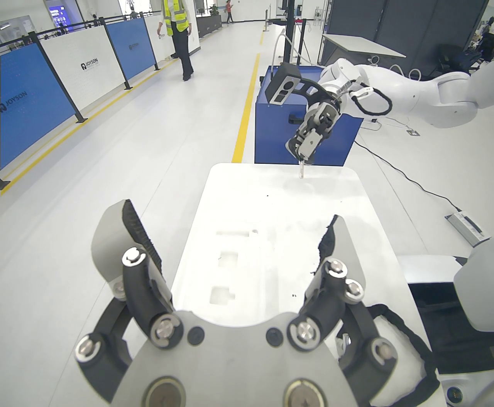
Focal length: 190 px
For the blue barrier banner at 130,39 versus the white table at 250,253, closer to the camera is the white table.
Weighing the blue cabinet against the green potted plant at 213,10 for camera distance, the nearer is the blue cabinet.
